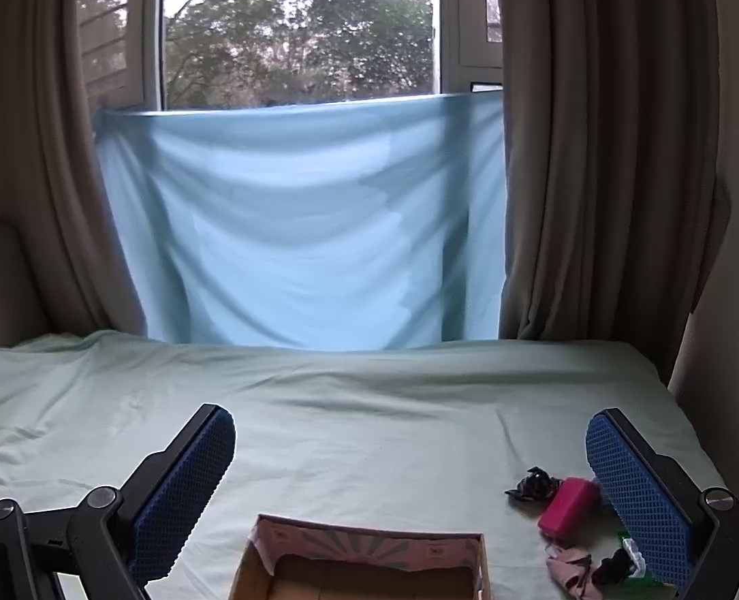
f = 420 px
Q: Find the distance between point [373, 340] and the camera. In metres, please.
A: 1.269 metres
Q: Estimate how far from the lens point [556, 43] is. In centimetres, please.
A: 67.9 centimetres
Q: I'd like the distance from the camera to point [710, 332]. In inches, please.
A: 30.4 inches
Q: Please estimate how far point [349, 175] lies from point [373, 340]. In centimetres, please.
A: 49.6 centimetres
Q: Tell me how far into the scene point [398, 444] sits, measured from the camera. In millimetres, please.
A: 752 millimetres
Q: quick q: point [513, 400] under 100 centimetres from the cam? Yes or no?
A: yes
